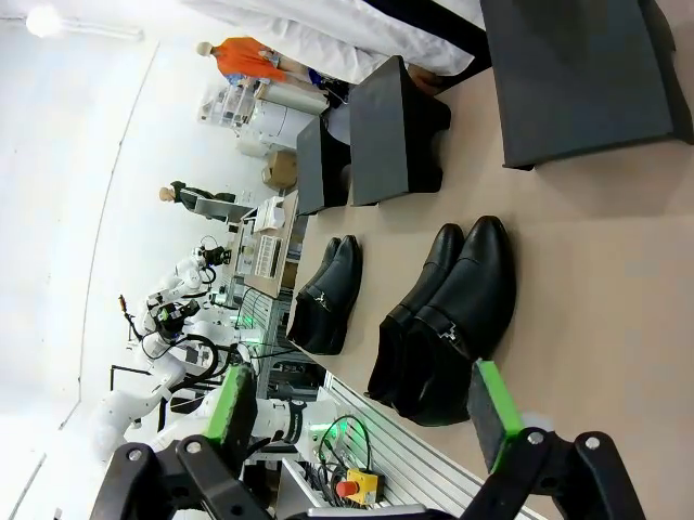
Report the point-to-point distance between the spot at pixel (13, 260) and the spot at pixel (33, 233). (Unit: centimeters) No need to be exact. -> The straight-line distance between the spot at pixel (13, 260) and the spot at pixel (33, 233) is 48 centimeters.
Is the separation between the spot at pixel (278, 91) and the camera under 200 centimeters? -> no
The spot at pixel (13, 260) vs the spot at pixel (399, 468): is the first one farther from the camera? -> yes
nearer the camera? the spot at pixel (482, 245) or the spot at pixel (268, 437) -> In the depth comparison of the spot at pixel (482, 245) and the spot at pixel (268, 437), the closer one is the spot at pixel (482, 245).
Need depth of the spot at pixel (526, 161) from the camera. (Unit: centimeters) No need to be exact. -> The range from the camera to the spot at pixel (526, 161) is 39 centimeters.
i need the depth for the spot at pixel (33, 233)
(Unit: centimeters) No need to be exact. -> In camera coordinates, the spot at pixel (33, 233) has a depth of 409 centimeters.
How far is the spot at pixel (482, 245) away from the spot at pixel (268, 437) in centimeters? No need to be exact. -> From the spot at pixel (482, 245) to the spot at pixel (268, 437) it is 83 centimeters.
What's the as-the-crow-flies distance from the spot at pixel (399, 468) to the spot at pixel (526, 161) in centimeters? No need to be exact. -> Between the spot at pixel (399, 468) and the spot at pixel (526, 161), the distance is 68 centimeters.
